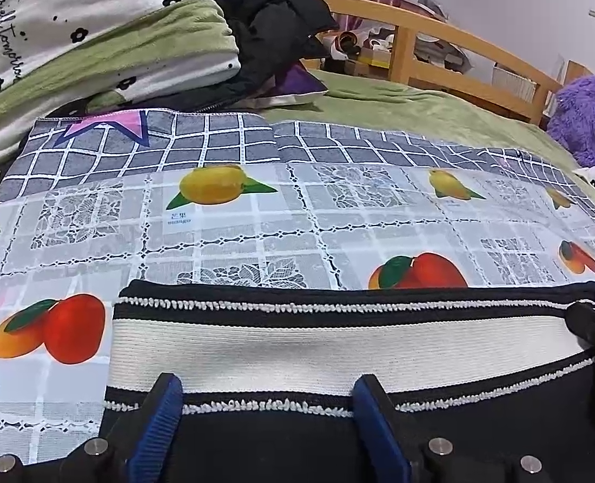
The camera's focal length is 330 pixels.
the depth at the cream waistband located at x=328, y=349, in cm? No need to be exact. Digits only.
14
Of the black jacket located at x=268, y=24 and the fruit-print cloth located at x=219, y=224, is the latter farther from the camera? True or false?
false
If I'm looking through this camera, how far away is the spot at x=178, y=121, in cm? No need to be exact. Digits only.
39
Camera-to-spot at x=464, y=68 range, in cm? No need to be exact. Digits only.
171
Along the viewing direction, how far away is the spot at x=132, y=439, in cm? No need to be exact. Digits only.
7
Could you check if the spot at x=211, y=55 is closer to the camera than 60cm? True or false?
true
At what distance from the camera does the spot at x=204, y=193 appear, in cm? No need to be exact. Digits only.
26
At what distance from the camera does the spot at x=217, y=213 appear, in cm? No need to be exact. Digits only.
24
